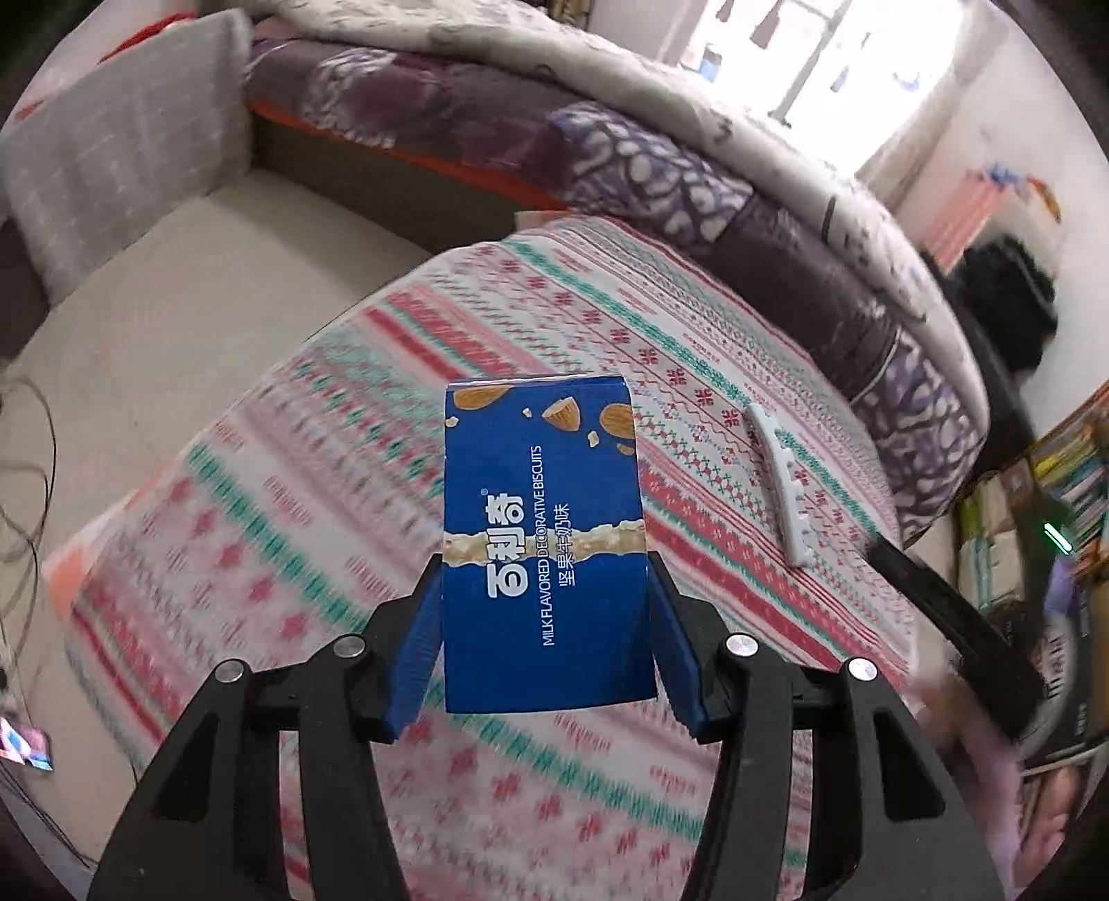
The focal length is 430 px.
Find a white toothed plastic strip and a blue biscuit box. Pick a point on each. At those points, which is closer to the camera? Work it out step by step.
White toothed plastic strip: pixel (780, 486), depth ≈ 30.3 cm
Blue biscuit box: pixel (545, 548), depth ≈ 10.9 cm
Depths: 10.9 < 30.3
Answer: blue biscuit box
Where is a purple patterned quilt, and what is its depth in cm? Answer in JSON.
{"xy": [659, 167], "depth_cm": 42.1}
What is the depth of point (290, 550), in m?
0.204
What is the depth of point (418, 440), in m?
0.255
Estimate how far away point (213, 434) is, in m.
0.213
